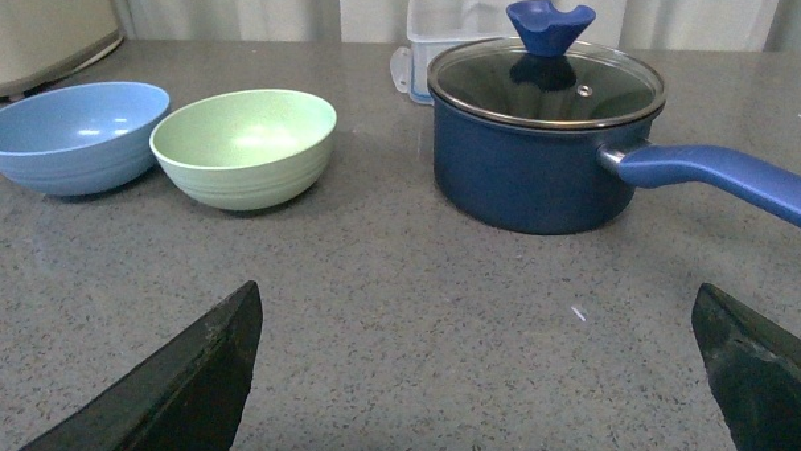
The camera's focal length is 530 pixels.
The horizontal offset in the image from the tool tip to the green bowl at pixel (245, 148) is 15.9 centimetres left.
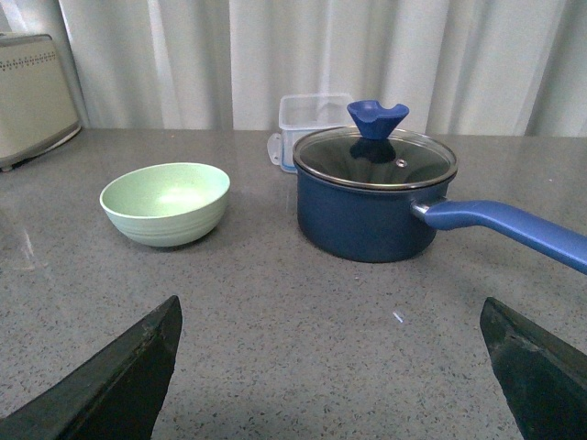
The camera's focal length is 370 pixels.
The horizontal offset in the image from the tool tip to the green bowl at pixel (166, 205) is 16.2 centimetres left.
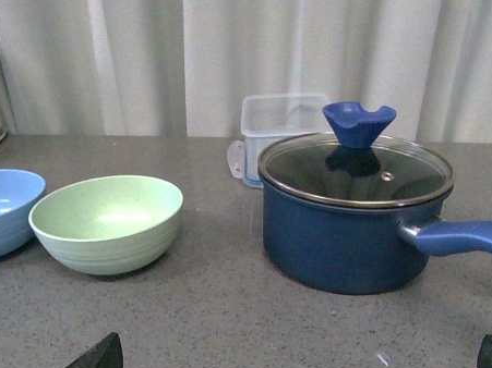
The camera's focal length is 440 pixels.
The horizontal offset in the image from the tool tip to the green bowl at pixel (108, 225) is 15.9 centimetres left.
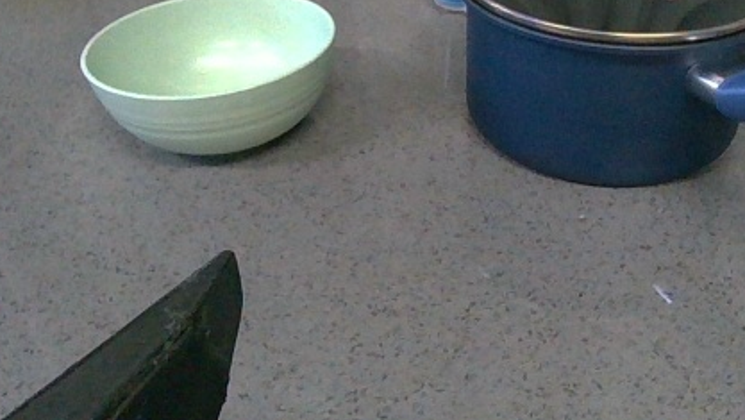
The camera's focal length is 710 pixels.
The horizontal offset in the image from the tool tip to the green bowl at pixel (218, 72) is 15.9 centimetres left.
